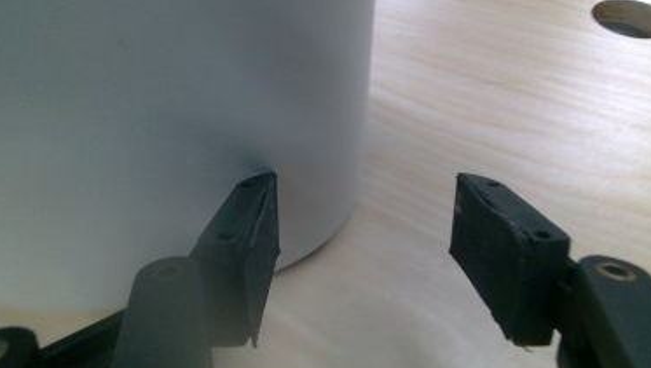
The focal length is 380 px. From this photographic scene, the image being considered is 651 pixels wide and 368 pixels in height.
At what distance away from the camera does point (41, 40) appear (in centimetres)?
6.8

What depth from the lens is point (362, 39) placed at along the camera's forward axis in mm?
110

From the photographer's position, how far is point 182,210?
0.104 m

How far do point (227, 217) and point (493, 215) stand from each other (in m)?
0.057

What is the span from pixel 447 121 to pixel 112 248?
0.574 ft

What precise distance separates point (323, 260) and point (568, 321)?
0.110m

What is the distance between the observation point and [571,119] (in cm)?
20.9

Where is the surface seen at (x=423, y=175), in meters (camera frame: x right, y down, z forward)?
(0.050, -0.004, 0.192)

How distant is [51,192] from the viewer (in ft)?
0.300

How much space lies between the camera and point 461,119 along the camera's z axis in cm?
21.3

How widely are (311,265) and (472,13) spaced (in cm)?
22.7

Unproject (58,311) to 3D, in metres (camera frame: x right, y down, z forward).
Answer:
(-0.104, 0.049, 0.149)

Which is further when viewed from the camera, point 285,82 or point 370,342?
point 370,342

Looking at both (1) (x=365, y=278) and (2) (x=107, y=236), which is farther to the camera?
(1) (x=365, y=278)

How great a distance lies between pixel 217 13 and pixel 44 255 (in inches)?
4.13

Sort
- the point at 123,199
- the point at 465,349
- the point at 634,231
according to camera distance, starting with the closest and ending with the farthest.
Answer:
1. the point at 123,199
2. the point at 465,349
3. the point at 634,231

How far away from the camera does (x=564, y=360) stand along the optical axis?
67 mm

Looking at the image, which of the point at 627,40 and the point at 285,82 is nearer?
the point at 285,82

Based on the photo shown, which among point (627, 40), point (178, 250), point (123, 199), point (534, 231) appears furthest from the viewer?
point (627, 40)

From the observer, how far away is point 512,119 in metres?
0.211

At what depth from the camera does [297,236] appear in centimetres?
14.8

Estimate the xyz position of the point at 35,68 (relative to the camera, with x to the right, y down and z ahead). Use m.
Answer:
(-0.064, -0.026, 0.084)

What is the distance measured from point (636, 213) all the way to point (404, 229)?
108 mm
